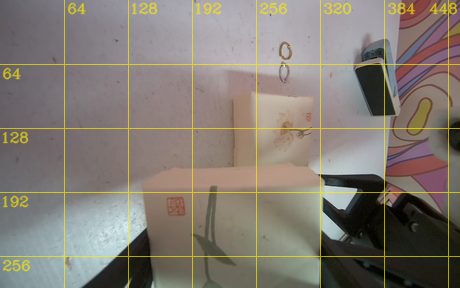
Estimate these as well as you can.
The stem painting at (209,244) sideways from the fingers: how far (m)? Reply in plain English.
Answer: For the stem painting at (209,244): 0.010 m left.
